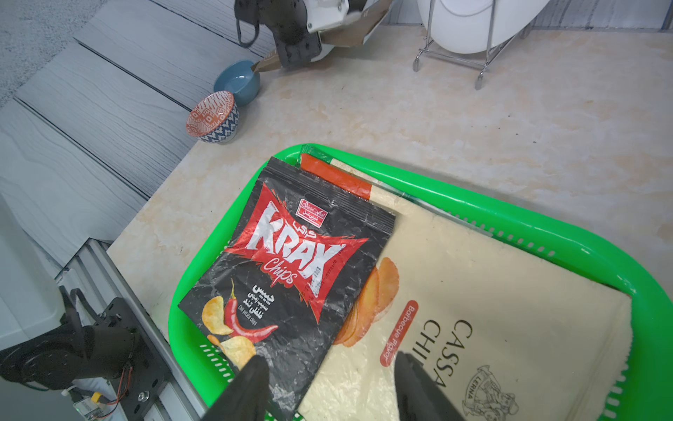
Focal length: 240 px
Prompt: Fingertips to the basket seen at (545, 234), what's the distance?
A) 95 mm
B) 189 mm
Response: B)

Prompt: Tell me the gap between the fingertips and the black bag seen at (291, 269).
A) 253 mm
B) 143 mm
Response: B)

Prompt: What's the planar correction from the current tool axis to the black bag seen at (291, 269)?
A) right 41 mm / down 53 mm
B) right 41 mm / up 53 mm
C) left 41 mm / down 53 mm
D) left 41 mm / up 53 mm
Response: C)

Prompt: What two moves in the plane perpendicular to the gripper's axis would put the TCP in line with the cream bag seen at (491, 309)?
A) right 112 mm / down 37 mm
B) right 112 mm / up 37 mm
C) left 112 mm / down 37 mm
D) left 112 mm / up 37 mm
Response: A)

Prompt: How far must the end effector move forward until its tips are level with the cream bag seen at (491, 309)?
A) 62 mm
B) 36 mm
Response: A)

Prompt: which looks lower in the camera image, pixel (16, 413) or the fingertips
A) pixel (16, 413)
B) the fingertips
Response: A)

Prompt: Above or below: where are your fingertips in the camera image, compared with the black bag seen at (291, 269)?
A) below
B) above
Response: A)

